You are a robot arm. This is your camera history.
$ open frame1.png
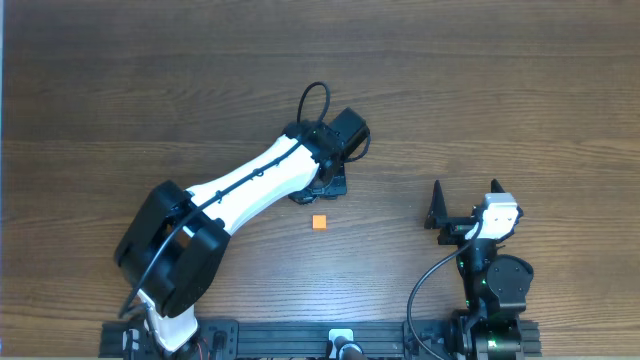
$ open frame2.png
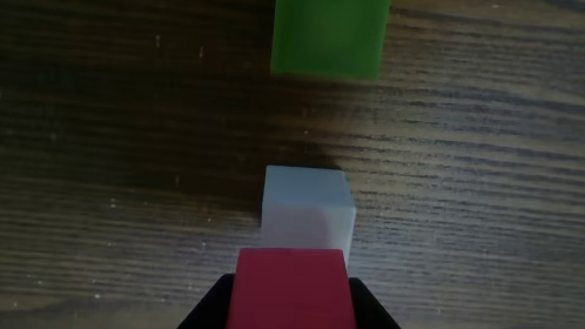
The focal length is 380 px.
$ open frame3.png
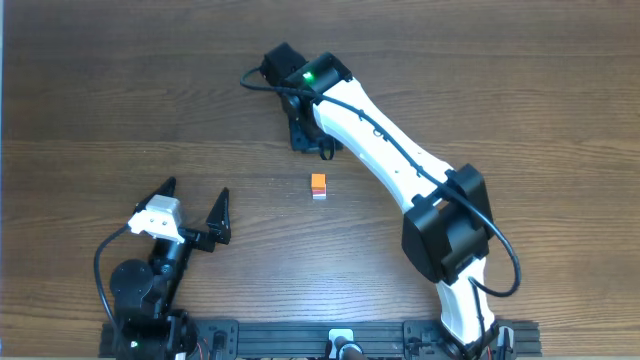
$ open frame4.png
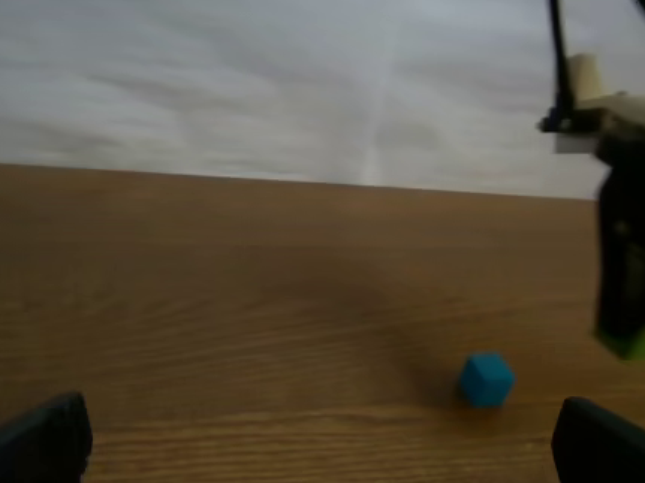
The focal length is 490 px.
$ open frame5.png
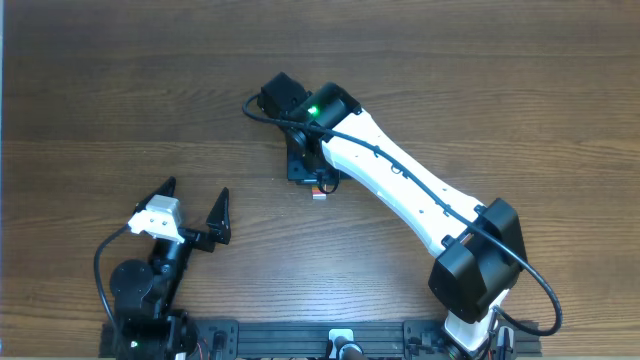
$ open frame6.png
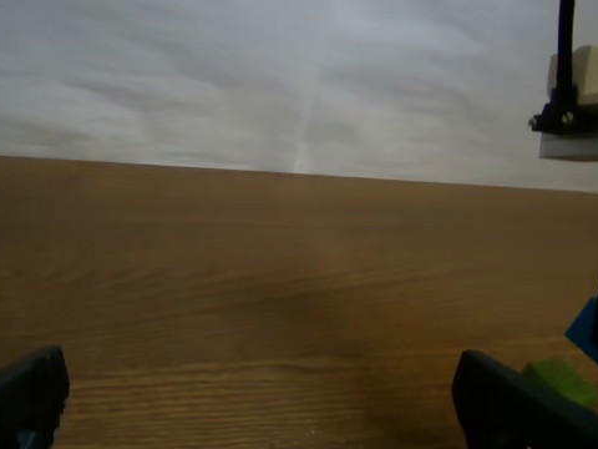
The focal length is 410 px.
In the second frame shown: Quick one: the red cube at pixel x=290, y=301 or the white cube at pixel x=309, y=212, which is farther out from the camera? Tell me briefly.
The farther one is the white cube.
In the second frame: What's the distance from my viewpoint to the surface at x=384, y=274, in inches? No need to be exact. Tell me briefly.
Maybe 6 in.
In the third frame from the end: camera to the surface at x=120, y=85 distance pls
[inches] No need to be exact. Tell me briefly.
Maybe 22 in.
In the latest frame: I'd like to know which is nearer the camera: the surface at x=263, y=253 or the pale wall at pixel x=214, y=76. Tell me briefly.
The surface at x=263, y=253 is in front.
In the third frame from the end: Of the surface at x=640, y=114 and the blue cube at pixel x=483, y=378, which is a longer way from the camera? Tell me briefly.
Farther: the blue cube at pixel x=483, y=378
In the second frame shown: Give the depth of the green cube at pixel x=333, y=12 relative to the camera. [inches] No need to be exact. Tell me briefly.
About 3 in from the camera.
